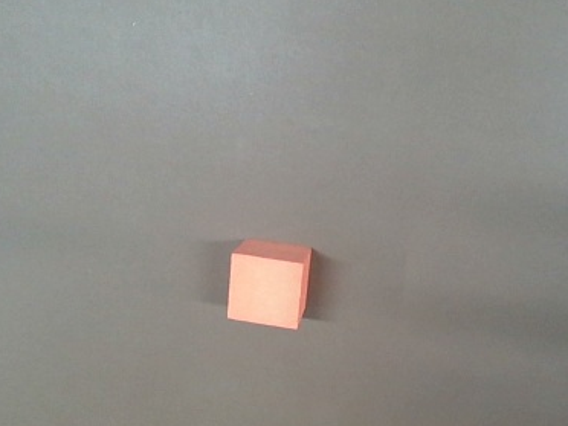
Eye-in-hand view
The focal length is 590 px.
What's the camera's distance to the surface at (377, 399)? In cm, please.
56.9 centimetres

What's the camera's distance to the surface at (487, 275)? In cm, please.
53.2 centimetres

What's the camera's distance to the surface at (350, 5)? In cm, please.
51.2 centimetres

What's the camera's distance to the surface at (289, 208)? In cm, please.
54.9 centimetres

What's the camera's distance to the surface at (467, 403)? In cm, please.
55.6 centimetres

